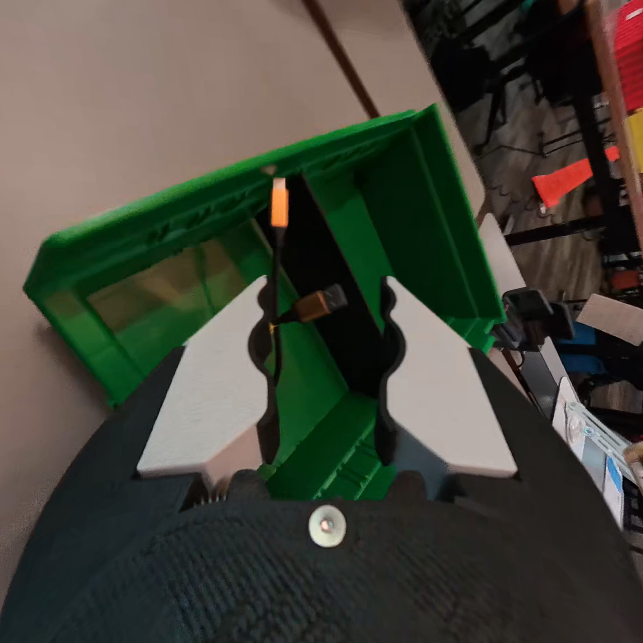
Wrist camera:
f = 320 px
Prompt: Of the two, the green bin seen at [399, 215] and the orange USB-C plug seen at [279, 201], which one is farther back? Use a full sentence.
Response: For the green bin seen at [399, 215] versus the orange USB-C plug seen at [279, 201], the deeper object is the green bin.

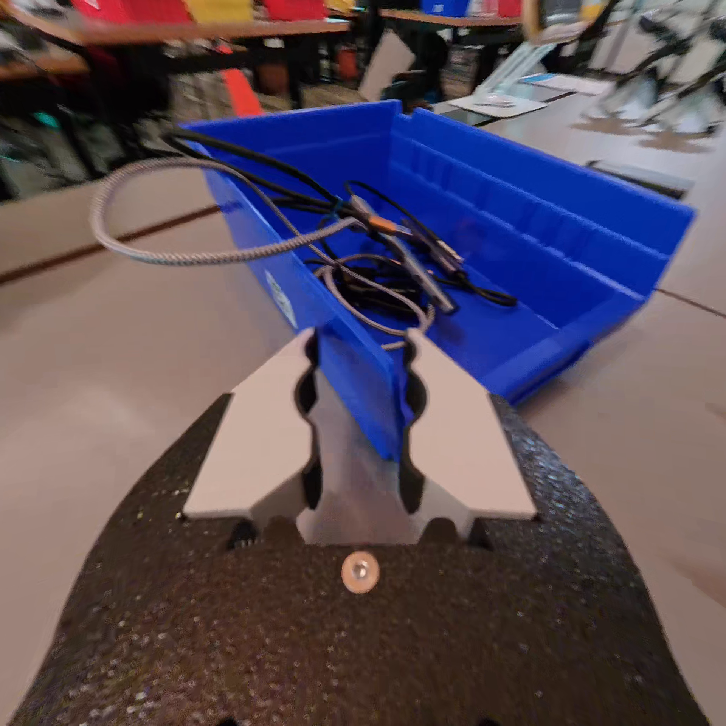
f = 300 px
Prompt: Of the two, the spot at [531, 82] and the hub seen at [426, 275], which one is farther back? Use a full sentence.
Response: For the spot at [531, 82] versus the hub seen at [426, 275], the deeper object is the spot at [531, 82].

